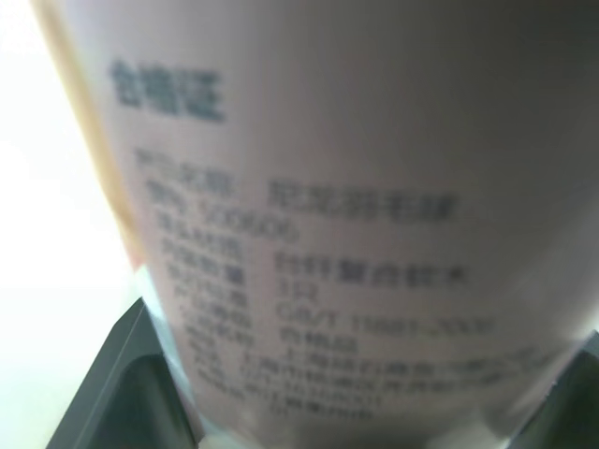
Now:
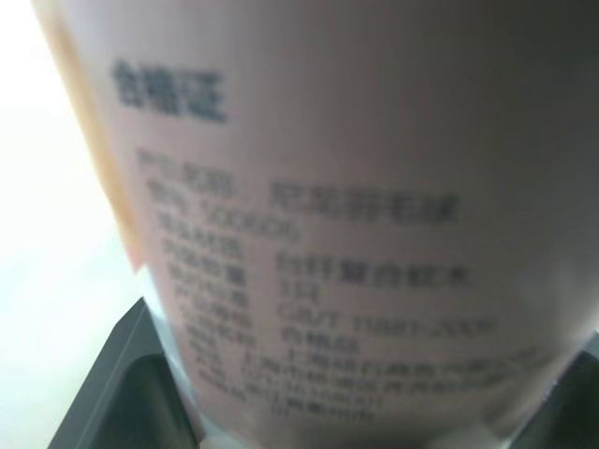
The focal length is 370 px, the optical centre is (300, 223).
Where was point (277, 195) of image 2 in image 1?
moved
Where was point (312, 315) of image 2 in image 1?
moved
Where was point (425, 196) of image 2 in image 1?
moved
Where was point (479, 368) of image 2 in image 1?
on the gripper
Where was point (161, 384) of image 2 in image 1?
on the gripper
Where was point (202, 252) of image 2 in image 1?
moved
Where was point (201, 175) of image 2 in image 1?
moved
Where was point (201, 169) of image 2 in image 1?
moved
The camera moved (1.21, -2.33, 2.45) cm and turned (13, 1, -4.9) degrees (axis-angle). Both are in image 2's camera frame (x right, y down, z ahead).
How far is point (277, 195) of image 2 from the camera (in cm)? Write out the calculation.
Same point in image 1: it moved, so can't triangulate
Depth by eye ~ 4.5 cm
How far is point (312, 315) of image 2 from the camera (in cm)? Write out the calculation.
Same point in image 1: it moved, so can't triangulate
Depth by eye ~ 5.2 cm
